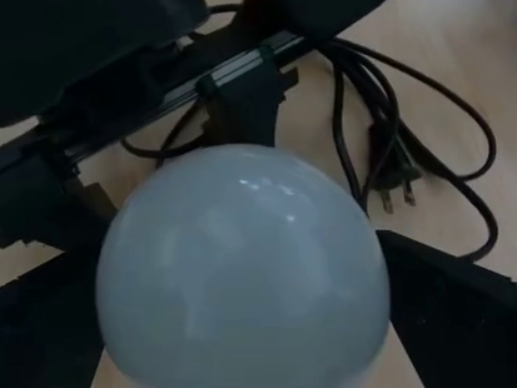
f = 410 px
To set a cup at the far left of the pair in the image, next to which object should it go, the plug seen at [398, 174] or the bulb seen at [243, 282]?
=> the bulb
If you scatter-plot the objects' pixel coordinates on matplotlib's default y-up axes without inverting them, which of the plug seen at [398, 174] or the bulb seen at [243, 282] is plotted lower?
=> the plug
If a sonar at the camera pinged, whose echo would come back first, the plug seen at [398, 174] or the bulb seen at [243, 282]?
=> the bulb
Does the plug seen at [398, 174] sit sideways between the bulb seen at [243, 282] and the image's right edge?
=> yes
